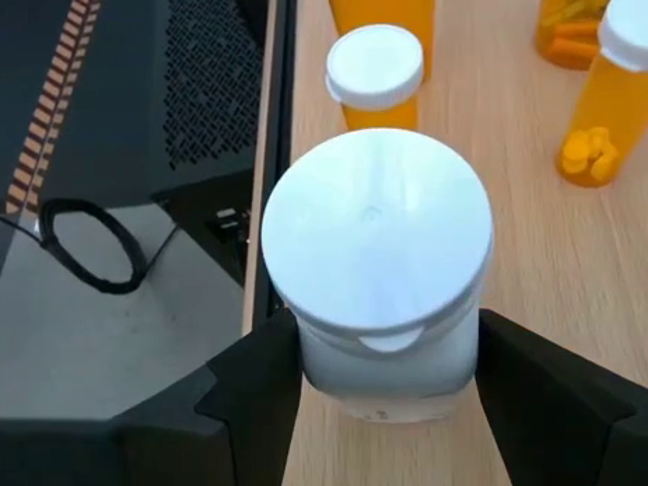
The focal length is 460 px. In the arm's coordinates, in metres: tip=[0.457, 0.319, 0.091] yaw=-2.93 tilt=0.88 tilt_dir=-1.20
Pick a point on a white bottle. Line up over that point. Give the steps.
White bottle: at (375, 252)
Going straight down, the gripper lands at: (387, 335)
Offset right in the image ≈ 0.003 m
Offset up in the image ≈ -0.002 m
Image right, in the arm's axes = (cos(yaw), sin(yaw)) = (cos(-2.93), sin(-2.93)) = (-0.978, -0.210)
Image up, in the arm's axes = (-sin(yaw), cos(yaw)) = (0.210, -0.978)
Move = offset right * image right + offset up * image up = 0.003 * (-0.978, -0.210) + (-0.002) * (0.210, -0.978) = (-0.003, 0.001) m
Target = tip + move = (0.457, 0.319) + (-0.003, 0.001) = (0.454, 0.320) m
Distance to move = sqrt((-0.003)^2 + 0.001^2) = 0.003 m
Lined up already (within 0.02 m)? 0.003 < 0.02, so yes
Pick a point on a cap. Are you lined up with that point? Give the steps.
Cap: at (312, 367)
Going straight down, the gripper lands at: (387, 335)
Offset right in the image ≈ -0.014 m
Offset up in the image ≈ -0.011 m
Image right, in the arm's axes = (cos(yaw), sin(yaw)) = (cos(-2.93), sin(-2.93)) = (-0.978, -0.210)
Image up, in the arm's axes = (-sin(yaw), cos(yaw)) = (0.210, -0.978)
Move = offset right * image right + offset up * image up = -0.014 * (-0.978, -0.210) + (-0.011) * (0.210, -0.978) = (0.011, 0.014) m
Target = tip + move = (0.457, 0.319) + (0.011, 0.014) = (0.468, 0.333) m
Distance to move = sqrt(0.011^2 + 0.014^2) = 0.018 m
Lined up (within 0.02 m)? 0.018 < 0.02, so yes
